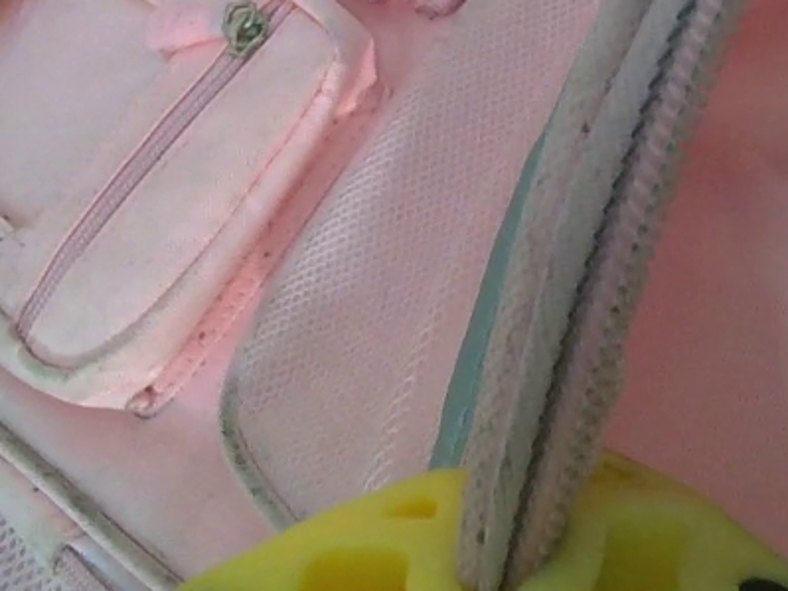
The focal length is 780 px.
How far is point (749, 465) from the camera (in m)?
0.137
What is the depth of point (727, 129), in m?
0.163
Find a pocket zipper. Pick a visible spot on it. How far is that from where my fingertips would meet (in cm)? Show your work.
Where the fingertips would meet: at (505, 493), depth ≈ 9.4 cm
Pocket zipper: at (249, 24), depth ≈ 18.7 cm
Forward = object depth - fingertip depth = 18.7 - 9.4 = 9.3 cm
Right of the fingertips ≈ -6.0 cm
Down from the fingertips ≈ -7.8 cm
Distance = √(forward² + right² + down²) = √(9.3² + (-6.0)² + (-7.8)²) = 13.5 cm
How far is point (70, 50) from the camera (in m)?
0.207
